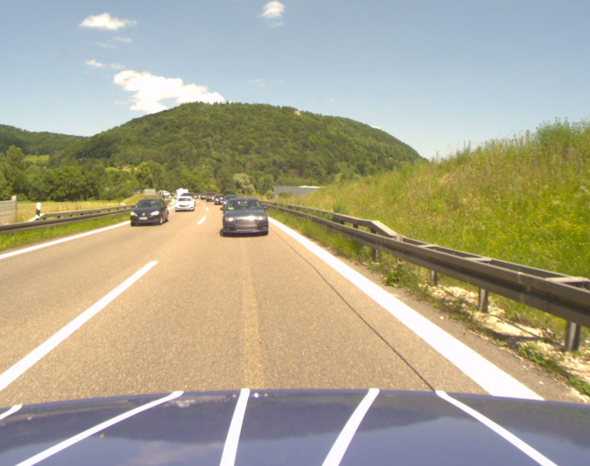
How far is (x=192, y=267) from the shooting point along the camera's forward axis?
8.67 meters

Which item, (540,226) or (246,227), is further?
(246,227)

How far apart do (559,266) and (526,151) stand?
7.69 m

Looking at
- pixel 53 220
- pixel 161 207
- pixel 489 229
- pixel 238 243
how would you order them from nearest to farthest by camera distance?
pixel 489 229
pixel 238 243
pixel 53 220
pixel 161 207

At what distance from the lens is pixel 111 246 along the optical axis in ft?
40.0

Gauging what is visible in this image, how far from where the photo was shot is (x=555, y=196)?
1087cm

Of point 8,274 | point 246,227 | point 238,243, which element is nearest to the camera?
point 8,274

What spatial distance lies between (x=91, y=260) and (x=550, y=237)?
35.6 feet

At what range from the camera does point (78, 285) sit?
22.8 feet

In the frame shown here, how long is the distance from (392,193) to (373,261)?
9718 millimetres

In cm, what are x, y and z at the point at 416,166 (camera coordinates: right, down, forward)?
(642, -373, 2177)

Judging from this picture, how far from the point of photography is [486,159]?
15.1 metres

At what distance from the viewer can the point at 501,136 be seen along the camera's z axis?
1592 cm

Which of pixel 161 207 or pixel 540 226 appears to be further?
pixel 161 207

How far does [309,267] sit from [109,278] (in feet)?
14.0

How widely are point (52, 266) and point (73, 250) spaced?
2.84m

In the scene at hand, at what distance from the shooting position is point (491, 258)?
8856mm

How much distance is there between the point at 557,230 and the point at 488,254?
5.77 ft

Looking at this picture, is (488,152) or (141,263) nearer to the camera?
(141,263)

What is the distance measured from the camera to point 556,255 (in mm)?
8061

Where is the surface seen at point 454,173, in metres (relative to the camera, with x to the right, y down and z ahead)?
(6.28, -2.48, 16.38)

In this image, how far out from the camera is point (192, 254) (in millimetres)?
10486

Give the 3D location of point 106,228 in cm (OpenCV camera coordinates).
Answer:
(-1004, -22, 1895)
